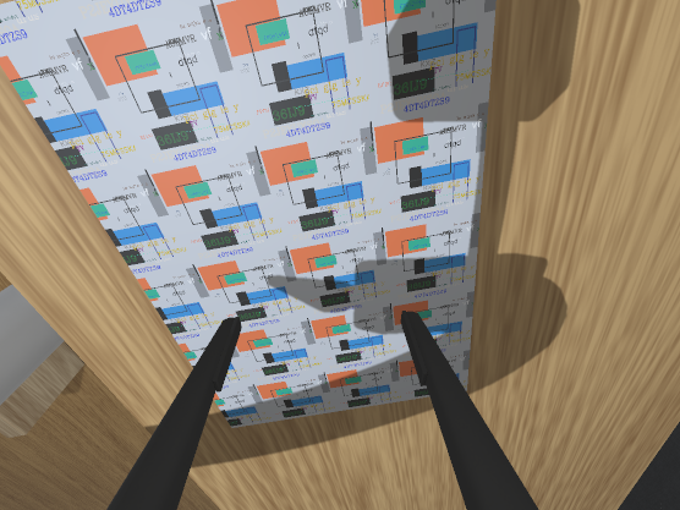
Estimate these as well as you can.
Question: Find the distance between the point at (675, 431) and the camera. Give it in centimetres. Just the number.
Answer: 51.5

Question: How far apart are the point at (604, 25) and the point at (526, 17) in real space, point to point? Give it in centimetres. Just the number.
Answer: 3.6

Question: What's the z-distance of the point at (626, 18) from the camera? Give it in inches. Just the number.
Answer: 5.1

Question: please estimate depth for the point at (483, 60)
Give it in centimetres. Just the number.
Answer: 13.3

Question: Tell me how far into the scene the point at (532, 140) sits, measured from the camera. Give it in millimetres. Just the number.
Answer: 153

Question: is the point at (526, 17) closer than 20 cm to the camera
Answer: Yes.

